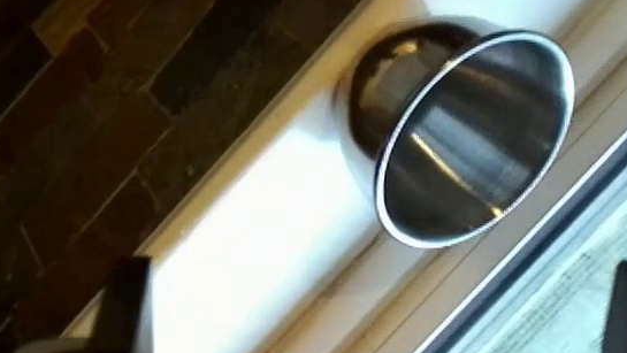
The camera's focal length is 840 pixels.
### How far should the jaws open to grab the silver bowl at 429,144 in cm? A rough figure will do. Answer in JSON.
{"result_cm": 9}

